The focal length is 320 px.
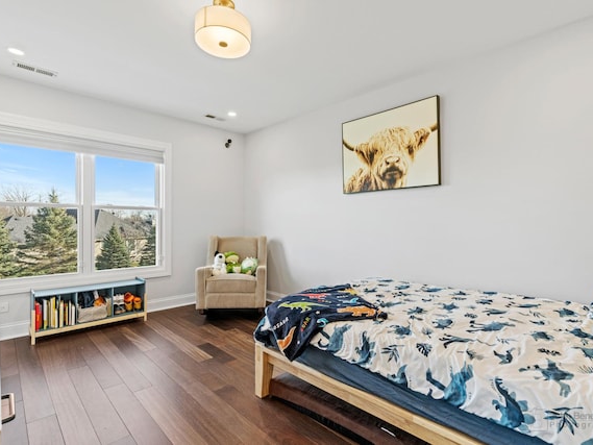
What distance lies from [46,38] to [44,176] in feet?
5.12

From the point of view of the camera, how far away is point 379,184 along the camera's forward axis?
10.7ft

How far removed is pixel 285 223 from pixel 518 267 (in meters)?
2.69

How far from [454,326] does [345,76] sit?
2390mm

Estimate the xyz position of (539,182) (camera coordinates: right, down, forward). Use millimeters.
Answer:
(1788, -292, 2338)

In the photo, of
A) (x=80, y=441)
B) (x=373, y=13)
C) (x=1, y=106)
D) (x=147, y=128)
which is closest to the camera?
(x=80, y=441)

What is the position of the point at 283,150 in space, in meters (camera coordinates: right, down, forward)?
(-0.17, -0.97, 4.34)

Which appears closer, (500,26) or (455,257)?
(500,26)

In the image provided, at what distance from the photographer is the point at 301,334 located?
5.99 ft

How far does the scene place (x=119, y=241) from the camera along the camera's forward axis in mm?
3910

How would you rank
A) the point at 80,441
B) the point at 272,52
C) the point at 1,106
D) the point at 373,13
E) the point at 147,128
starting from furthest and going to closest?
1. the point at 147,128
2. the point at 1,106
3. the point at 272,52
4. the point at 373,13
5. the point at 80,441

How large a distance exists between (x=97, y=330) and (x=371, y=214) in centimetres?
311

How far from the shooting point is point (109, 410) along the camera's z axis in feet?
6.53

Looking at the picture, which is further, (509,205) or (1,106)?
(1,106)

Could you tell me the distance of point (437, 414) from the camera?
1340 mm

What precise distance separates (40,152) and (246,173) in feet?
8.11

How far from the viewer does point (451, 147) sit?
278cm

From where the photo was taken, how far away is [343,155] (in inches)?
141

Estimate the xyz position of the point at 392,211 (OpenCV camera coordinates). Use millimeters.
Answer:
(959, -115, 3195)

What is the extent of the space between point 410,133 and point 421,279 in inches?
54.1

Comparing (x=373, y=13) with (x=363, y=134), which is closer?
(x=373, y=13)

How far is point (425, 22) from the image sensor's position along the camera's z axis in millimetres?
2222

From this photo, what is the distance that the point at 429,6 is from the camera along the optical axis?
2.06 m
